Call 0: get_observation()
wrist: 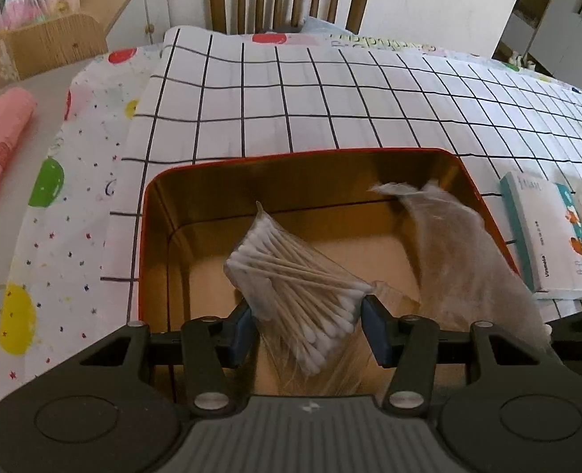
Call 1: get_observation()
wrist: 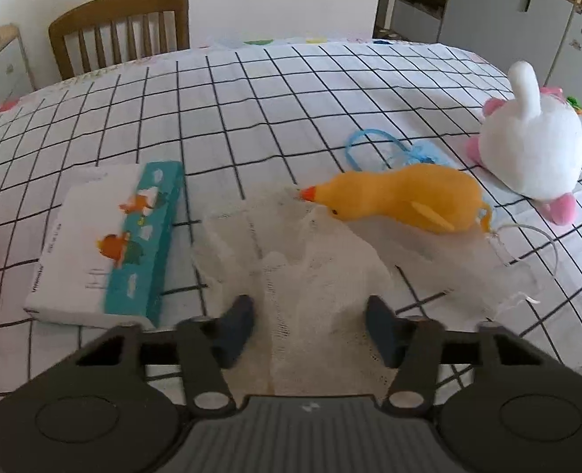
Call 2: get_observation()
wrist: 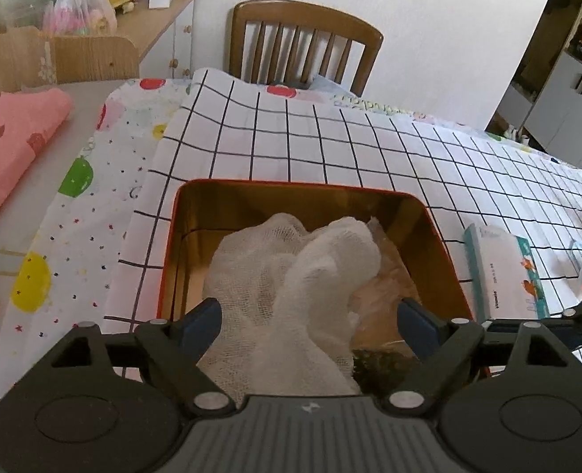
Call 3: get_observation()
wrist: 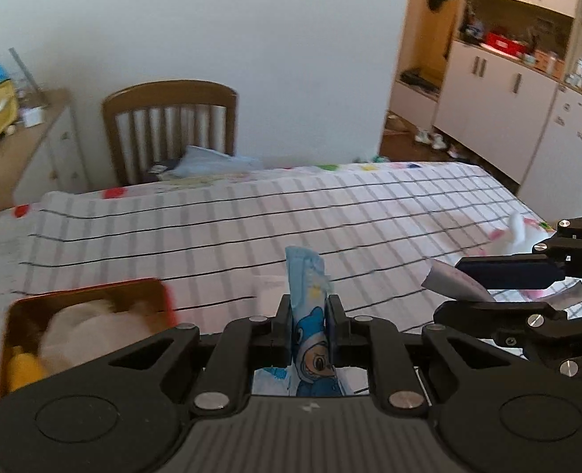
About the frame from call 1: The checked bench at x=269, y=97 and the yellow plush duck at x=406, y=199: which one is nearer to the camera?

The yellow plush duck.

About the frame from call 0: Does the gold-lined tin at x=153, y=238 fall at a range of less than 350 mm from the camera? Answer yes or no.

Yes.

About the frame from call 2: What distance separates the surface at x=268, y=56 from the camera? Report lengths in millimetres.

949 mm.

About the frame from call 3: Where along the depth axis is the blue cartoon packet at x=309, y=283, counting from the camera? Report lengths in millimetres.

135 mm.

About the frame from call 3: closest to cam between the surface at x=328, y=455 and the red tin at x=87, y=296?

The surface at x=328, y=455.

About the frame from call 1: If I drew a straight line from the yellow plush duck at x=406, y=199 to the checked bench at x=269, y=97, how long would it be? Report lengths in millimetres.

193 mm.

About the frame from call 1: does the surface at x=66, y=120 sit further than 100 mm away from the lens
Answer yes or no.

Yes.

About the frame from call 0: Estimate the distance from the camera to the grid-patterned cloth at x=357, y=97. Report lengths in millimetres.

298 mm.

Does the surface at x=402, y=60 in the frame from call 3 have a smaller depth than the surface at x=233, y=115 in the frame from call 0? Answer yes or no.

No.

